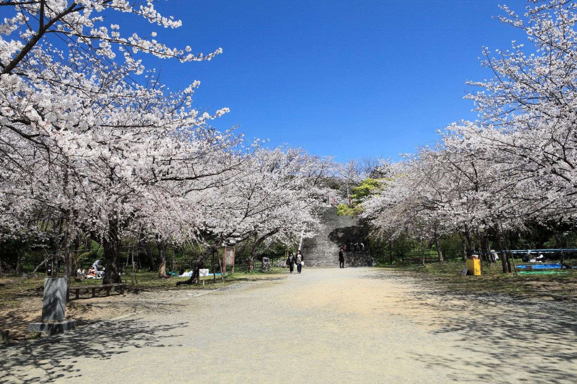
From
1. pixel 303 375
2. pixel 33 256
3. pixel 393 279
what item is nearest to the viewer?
pixel 303 375

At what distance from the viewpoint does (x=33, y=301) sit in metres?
10.4

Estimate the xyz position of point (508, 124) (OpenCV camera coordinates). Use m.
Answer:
(5.93, -1.82, 10.20)

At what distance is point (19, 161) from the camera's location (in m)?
8.77

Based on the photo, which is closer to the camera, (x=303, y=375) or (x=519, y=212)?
(x=303, y=375)

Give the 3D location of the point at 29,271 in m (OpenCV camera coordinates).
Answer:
(-16.04, 4.94, 23.38)

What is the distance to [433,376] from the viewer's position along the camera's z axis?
3.99m

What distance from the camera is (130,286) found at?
14.5 metres

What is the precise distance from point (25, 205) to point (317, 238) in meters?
24.6

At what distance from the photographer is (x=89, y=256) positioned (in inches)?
1037

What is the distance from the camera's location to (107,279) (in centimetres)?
1295

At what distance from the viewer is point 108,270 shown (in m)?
13.0

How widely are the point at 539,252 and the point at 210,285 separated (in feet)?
66.9

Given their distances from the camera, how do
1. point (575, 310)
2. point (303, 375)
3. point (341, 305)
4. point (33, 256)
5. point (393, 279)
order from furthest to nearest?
point (33, 256) → point (393, 279) → point (341, 305) → point (575, 310) → point (303, 375)

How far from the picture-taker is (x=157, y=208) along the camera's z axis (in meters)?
10.2

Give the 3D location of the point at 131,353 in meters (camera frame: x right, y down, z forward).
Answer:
(-2.17, 2.23, 5.23)

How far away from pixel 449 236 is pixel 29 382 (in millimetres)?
27641

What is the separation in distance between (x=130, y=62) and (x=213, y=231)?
11233 millimetres

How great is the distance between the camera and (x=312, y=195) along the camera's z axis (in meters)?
41.1

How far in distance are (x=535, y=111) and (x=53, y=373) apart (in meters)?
11.0

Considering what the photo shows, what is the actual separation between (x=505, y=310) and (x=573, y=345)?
2.94m

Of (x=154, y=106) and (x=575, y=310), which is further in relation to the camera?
(x=154, y=106)

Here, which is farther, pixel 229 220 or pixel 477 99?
pixel 229 220
